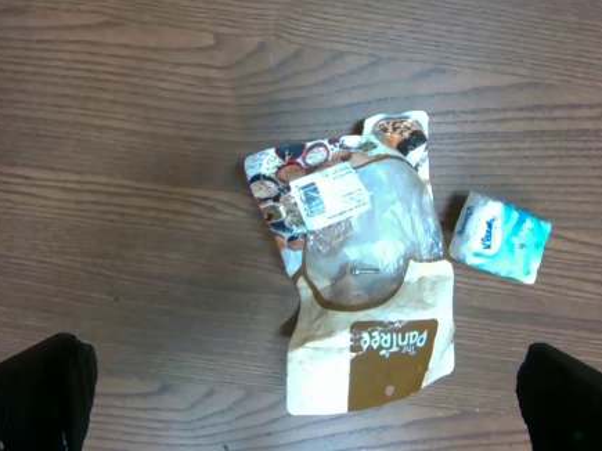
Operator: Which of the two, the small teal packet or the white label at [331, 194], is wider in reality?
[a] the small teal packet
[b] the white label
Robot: a
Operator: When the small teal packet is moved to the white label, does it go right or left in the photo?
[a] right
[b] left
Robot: b
